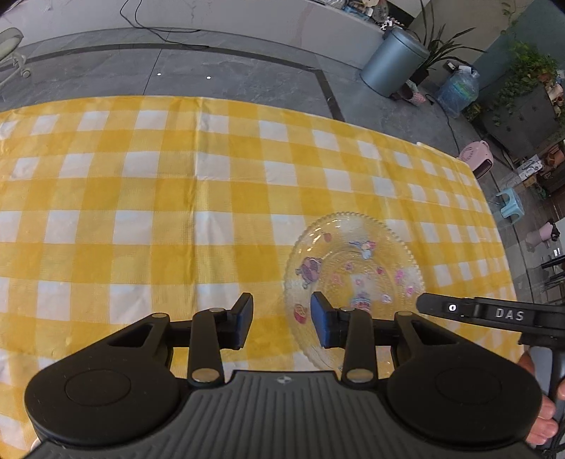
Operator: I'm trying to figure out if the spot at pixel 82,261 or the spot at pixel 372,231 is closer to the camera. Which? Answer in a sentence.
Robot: Of the spot at pixel 82,261 and the spot at pixel 372,231, the shallower in depth is the spot at pixel 82,261.
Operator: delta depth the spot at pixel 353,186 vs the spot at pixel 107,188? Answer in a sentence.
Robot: The difference in camera distance, the spot at pixel 353,186 minus the spot at pixel 107,188, is 9.6 cm.
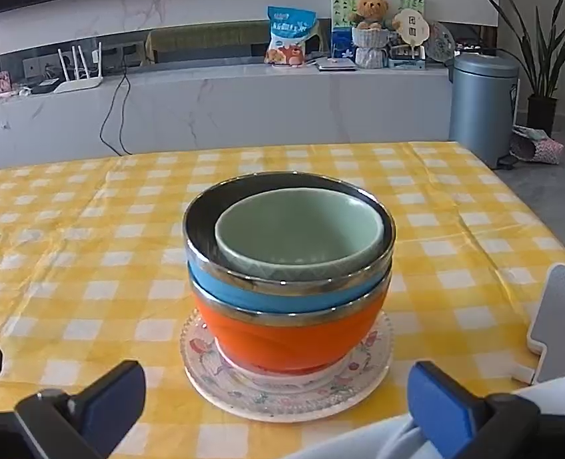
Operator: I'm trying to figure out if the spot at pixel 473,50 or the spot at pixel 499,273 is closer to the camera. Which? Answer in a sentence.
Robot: Of the spot at pixel 473,50 and the spot at pixel 499,273, the shallower in depth is the spot at pixel 499,273.
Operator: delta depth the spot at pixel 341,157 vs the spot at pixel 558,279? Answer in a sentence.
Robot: The difference in camera distance, the spot at pixel 341,157 minus the spot at pixel 558,279, is 38.2 cm.
